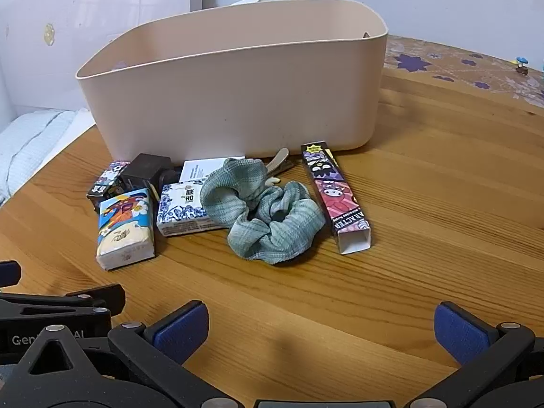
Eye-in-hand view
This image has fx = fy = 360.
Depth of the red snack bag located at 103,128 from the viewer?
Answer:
not in frame
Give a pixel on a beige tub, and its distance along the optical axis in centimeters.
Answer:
244,94, 27.1cm
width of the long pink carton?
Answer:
roughly 2.6cm
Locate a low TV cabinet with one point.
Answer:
no low TV cabinet in view
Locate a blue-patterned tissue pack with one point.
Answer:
182,215
